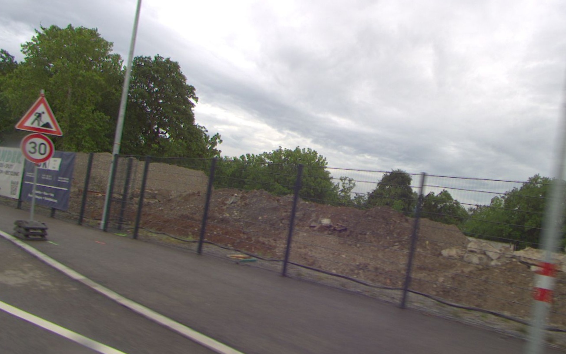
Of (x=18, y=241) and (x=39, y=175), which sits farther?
(x=39, y=175)

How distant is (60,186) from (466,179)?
12521mm

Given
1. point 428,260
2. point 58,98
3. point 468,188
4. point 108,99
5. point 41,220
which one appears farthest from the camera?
point 108,99

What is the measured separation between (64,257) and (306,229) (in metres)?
17.5

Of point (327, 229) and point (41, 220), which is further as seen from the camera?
point (327, 229)

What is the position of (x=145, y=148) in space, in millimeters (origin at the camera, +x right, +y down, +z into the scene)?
(-21212, -4170, 70323)

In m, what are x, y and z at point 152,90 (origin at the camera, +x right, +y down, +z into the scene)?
(-19.87, -12.73, 70.16)

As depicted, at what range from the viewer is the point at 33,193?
15363 millimetres

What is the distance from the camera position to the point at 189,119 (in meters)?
69.8

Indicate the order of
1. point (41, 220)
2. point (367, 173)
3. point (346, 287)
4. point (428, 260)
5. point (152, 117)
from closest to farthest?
point (367, 173), point (346, 287), point (41, 220), point (428, 260), point (152, 117)

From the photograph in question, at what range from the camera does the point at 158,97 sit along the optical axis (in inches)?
2839

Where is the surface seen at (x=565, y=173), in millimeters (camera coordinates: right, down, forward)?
(2005, -25, 2863)

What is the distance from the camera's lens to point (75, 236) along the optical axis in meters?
10.3

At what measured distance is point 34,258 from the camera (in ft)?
25.0

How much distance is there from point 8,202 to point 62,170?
5.35 m

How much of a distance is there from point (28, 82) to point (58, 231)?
5748 cm

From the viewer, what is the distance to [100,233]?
11929 mm

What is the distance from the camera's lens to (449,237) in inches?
1007

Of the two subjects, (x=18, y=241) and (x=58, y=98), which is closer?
(x=18, y=241)

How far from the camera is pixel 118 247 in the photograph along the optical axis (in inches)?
378

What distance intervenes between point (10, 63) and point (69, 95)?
601 inches

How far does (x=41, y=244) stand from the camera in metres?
9.00

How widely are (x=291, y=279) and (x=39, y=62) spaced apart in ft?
227
